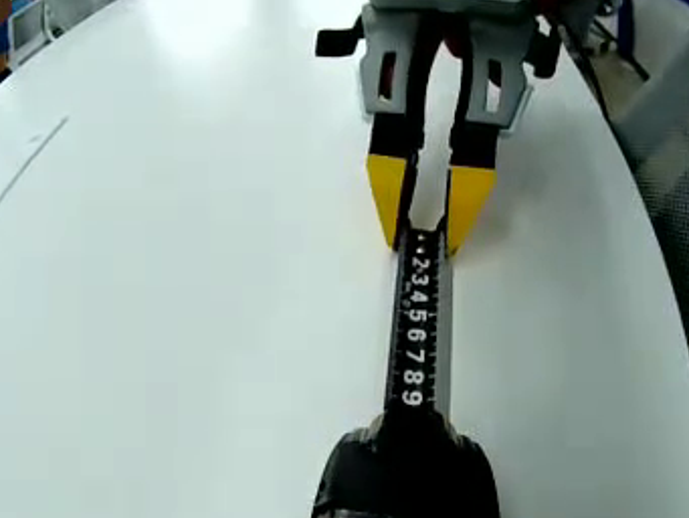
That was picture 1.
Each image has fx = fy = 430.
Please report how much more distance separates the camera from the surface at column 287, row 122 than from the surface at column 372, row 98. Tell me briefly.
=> Around 126mm deeper.
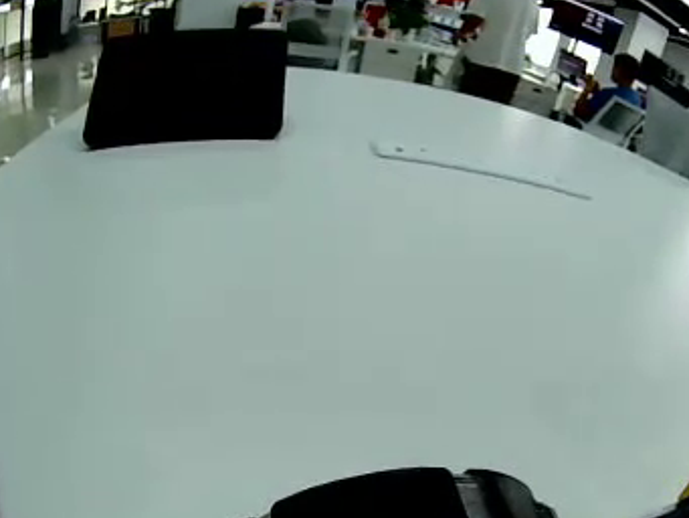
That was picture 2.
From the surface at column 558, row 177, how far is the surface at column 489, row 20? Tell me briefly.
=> It comes to 2547mm.
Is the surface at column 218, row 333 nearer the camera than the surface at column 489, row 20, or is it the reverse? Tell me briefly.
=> The surface at column 218, row 333 is in front.
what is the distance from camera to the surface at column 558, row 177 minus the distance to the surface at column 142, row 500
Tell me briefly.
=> About 388mm further away.
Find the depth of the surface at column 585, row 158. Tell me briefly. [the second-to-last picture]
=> The surface at column 585, row 158 sits about 275mm away.
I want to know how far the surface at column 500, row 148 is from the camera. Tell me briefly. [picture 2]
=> 561mm or so.
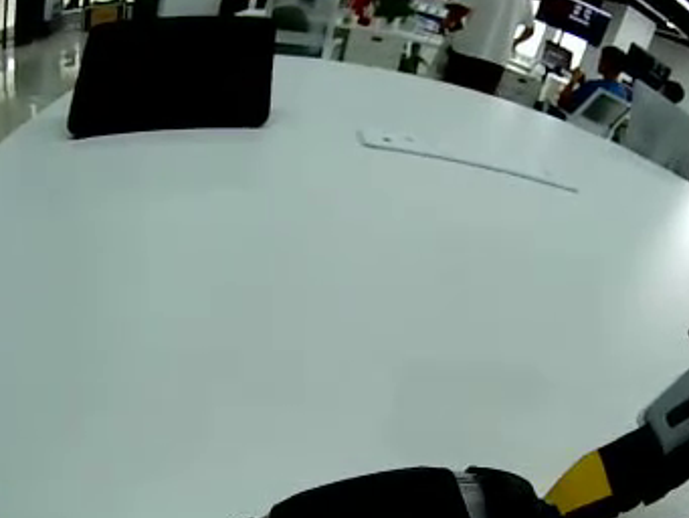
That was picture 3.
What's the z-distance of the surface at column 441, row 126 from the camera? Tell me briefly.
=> About 561mm.
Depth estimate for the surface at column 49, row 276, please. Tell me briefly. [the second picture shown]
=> Estimated at 231mm.
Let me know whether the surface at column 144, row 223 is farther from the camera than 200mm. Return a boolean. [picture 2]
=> True
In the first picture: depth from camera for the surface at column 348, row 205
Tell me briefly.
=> About 261mm.
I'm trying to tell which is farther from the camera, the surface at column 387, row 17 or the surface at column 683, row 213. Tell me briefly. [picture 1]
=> That's the surface at column 683, row 213.
